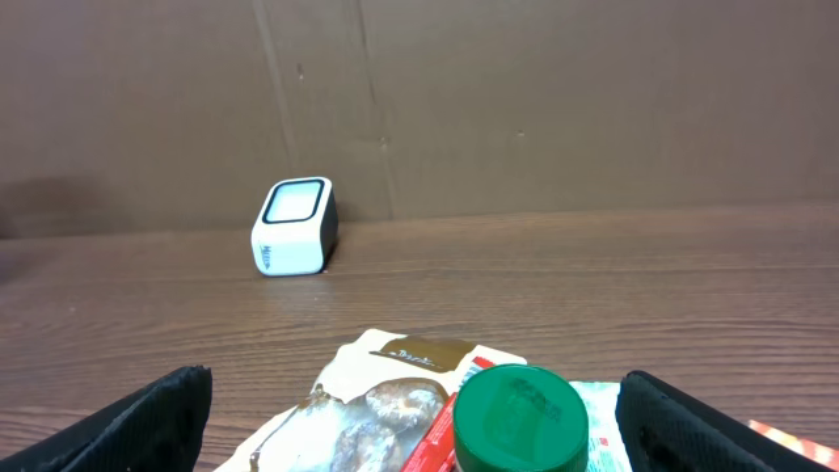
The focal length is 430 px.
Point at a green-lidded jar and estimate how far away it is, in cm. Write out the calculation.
Location: (521, 420)
Opposite edges: (454, 418), (587, 418)
Span in the image = 587 − 454 = 133 px
Real span ≈ 6.3 cm
Distance from the camera = focal length × real span ÷ span in the image = 430 × 6.3 ÷ 133 = 20.4 cm
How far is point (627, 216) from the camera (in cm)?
56.8
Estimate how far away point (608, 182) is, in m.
0.580
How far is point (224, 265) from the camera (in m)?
0.588
